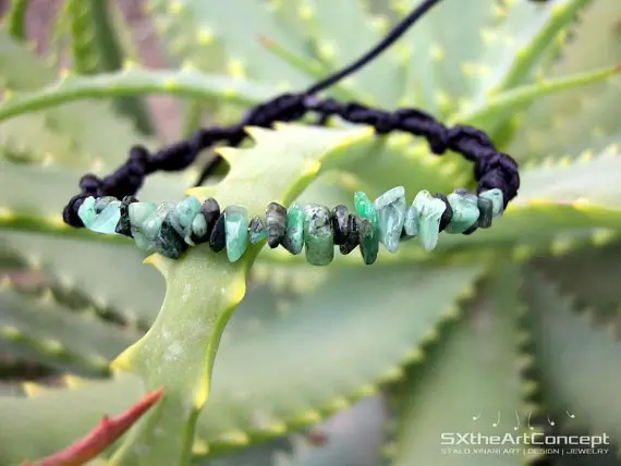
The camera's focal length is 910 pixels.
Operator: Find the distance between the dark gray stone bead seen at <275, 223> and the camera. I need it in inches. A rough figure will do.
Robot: ~5 inches.
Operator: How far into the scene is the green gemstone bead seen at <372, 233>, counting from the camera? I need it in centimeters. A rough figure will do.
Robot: ~13 centimeters.
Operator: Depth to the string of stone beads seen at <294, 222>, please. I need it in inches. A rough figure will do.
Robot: ~5 inches.
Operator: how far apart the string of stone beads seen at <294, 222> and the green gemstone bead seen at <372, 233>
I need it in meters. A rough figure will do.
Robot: ~0.01 meters.
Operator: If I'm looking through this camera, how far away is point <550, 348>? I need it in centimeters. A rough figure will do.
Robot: ~18 centimeters.
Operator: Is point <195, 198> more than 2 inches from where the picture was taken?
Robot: Yes.
